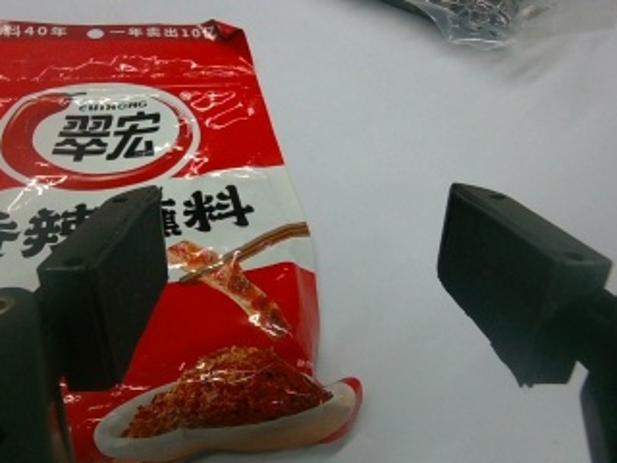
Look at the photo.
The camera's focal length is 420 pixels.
Input: Depth of point column 502, row 39 minus depth of point column 27, row 136? Answer in a sentence.
Output: Relative to the camera, point column 502, row 39 is deeper than point column 27, row 136 by 9.2 centimeters.
Input: Please tell me the depth of point column 457, row 230 as seen from the camera. Answer in a sentence.
Output: In this image, the depth of point column 457, row 230 is roughly 10.1 centimeters.
Input: How far does the camera sit from point column 228, row 284? Answer in a sentence.
Output: From where the picture was taken, point column 228, row 284 is about 13.9 centimeters away.
Input: Work out whether point column 228, row 126 or point column 332, row 272 is the more distant one. Answer in a sentence.
Output: Comparing how far point column 228, row 126 and point column 332, row 272 are from the camera, the farther is point column 228, row 126.
Input: how far is it point column 332, row 272 to point column 27, row 136
Answer in a sentence.
Output: The vector from point column 332, row 272 to point column 27, row 136 has a length of 14.1 centimeters.
Input: Camera-to-point column 456, row 282 range? Answer in a sentence.
Output: The camera is separated from point column 456, row 282 by 10.3 centimeters.
